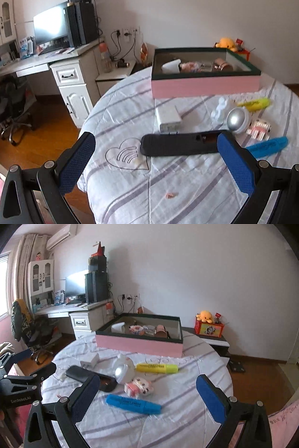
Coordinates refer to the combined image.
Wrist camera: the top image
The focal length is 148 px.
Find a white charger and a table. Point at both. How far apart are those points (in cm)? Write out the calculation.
White charger: pixel (167, 118), depth ≈ 24.5 cm
Table: pixel (182, 196), depth ≈ 13.9 cm
Offset across the image ≈ 7.9 cm
Depth offset = 24.5 − 13.9 = 10.6 cm
Straight-line distance = √(offset across the image² + depth offset²) = √(7.9² + 10.6²) = 13.2 cm
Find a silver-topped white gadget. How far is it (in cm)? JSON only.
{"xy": [237, 122], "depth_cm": 20.3}
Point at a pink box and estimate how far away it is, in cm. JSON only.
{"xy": [206, 87], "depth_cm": 32.2}
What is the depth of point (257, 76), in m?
0.302
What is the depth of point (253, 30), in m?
1.234
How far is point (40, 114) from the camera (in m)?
1.479
